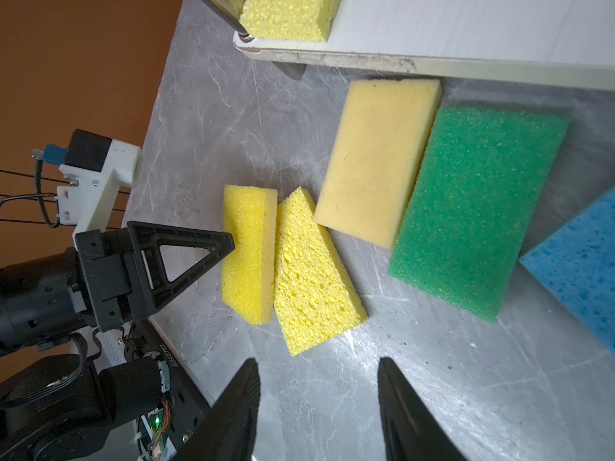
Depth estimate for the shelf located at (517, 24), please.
The depth is 11.1cm.
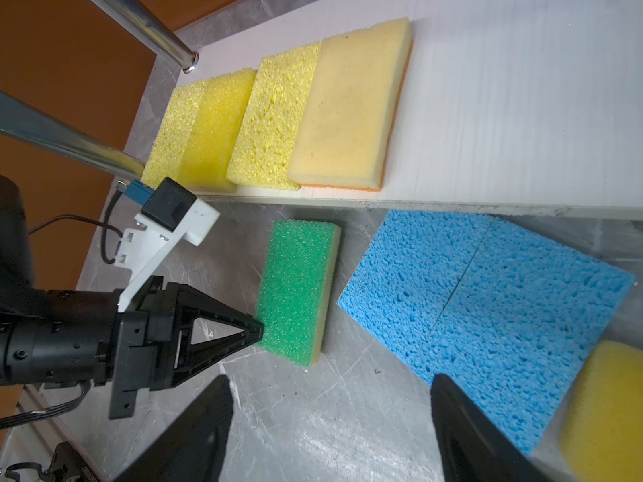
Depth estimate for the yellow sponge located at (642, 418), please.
The depth is 13.2cm.
